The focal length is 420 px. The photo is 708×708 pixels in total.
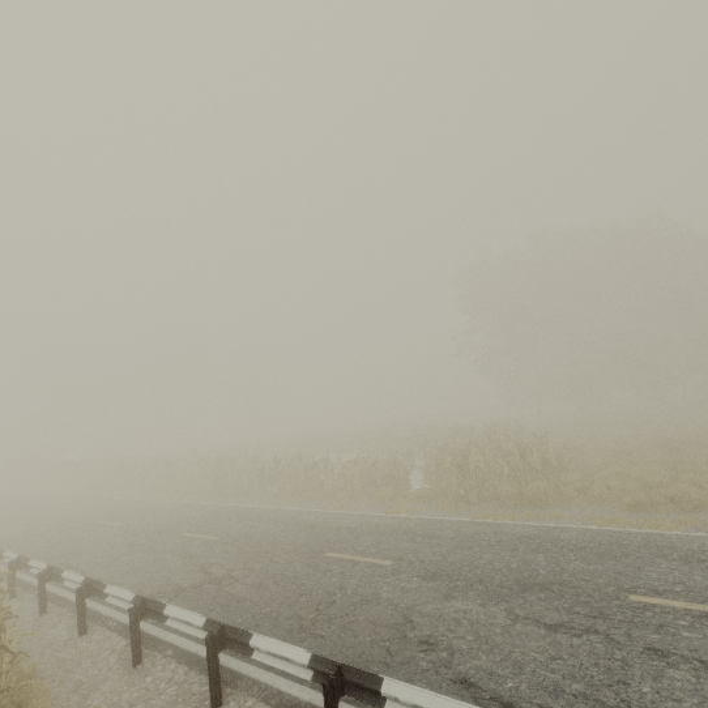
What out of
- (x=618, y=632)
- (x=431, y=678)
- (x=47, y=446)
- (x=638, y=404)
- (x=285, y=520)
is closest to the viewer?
(x=431, y=678)

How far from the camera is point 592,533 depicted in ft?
30.0

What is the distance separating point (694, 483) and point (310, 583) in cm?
1176

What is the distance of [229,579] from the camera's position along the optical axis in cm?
873

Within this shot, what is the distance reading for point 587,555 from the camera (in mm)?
7868

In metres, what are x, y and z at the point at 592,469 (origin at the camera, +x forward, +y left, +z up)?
(15.37, -8.67, -4.26)

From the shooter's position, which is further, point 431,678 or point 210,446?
point 210,446

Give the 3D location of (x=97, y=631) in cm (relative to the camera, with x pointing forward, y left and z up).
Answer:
(748, 477, -517)

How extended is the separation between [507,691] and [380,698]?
1.59 m

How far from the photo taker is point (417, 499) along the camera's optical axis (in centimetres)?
1460

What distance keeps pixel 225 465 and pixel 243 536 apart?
9331 millimetres

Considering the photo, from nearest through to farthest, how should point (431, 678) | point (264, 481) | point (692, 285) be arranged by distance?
point (431, 678)
point (264, 481)
point (692, 285)

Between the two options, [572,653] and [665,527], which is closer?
[572,653]

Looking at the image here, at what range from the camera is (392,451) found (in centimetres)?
2899

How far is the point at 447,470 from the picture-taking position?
16.5 metres

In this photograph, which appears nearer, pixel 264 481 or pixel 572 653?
pixel 572 653

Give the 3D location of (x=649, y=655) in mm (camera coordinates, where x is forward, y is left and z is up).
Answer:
(4900, -3461, -3545)
